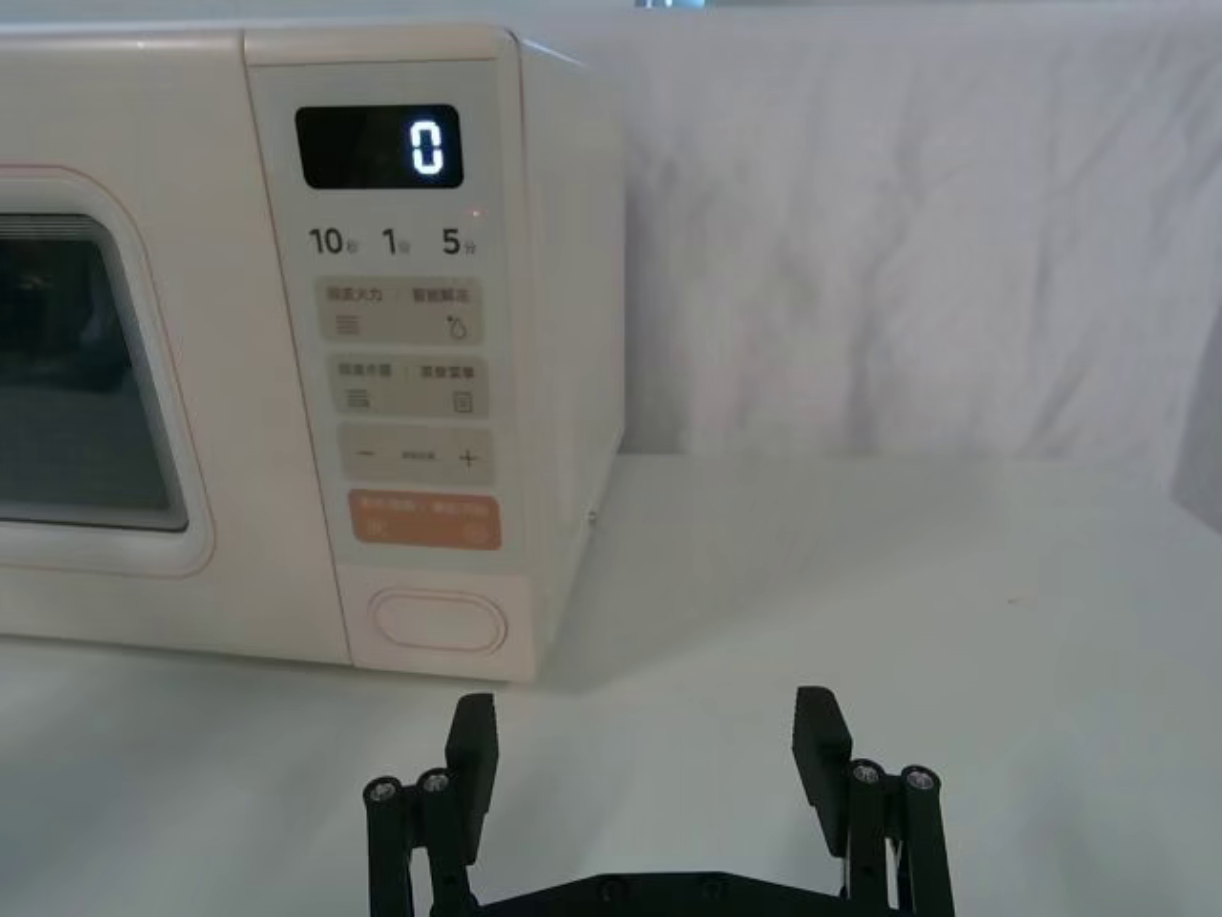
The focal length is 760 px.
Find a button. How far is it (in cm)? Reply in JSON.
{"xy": [442, 619], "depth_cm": 30.0}
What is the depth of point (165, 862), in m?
0.247
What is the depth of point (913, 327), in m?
0.583
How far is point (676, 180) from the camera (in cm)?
55.6
